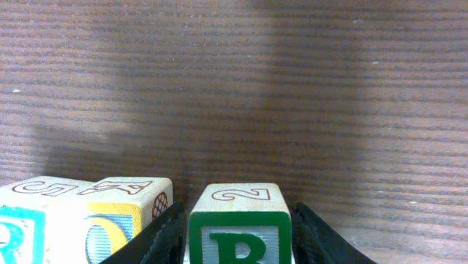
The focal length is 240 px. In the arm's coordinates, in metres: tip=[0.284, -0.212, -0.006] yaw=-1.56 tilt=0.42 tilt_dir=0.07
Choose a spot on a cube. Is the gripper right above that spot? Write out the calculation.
Cube: pixel (18, 234)
Where the gripper would land: (233, 216)
Error right in the picture ~ -0.066 m
Error up in the picture ~ 0.002 m
Picture right, in the arm's axes = (cos(yaw), sin(yaw)) = (cos(-1.56), sin(-1.56)) = (0.011, -1.000)
Picture up, in the arm's axes = (-sin(yaw), cos(yaw)) = (1.000, 0.011)
Move = error right * picture right + error up * picture up = -0.066 * (0.011, -1.000) + 0.002 * (1.000, 0.011) = (0.001, 0.066) m
Goal = tip + move = (0.284, -0.212) + (0.001, 0.066) = (0.285, -0.146) m
Length of the move = sqrt(0.001**2 + 0.066**2) = 0.066 m
Lined up (within 0.02 m)? 0.066 >= 0.02, so no
